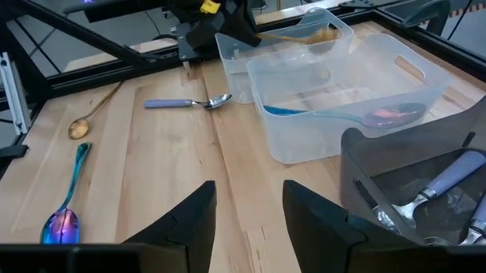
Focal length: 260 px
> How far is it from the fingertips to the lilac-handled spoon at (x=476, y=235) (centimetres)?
23.9 cm in a straight line.
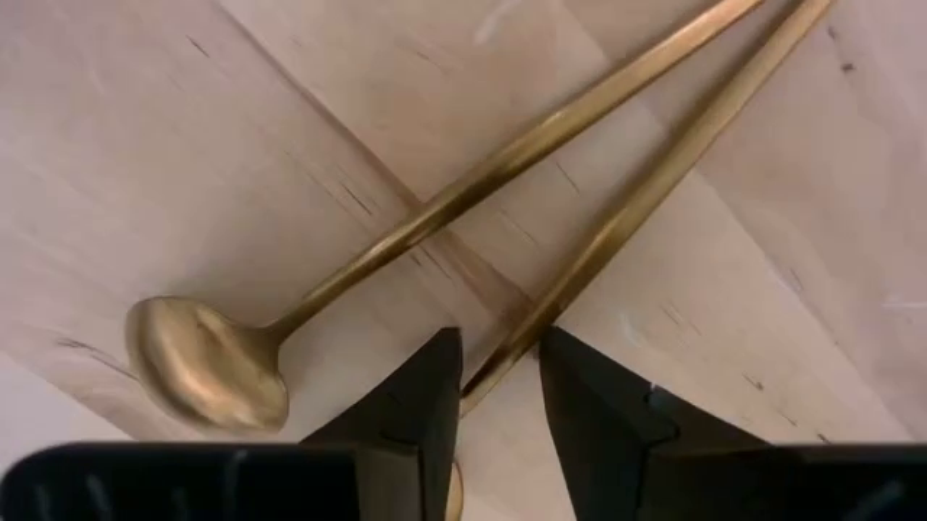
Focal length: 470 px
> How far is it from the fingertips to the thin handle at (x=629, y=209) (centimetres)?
4.0 cm in a straight line.
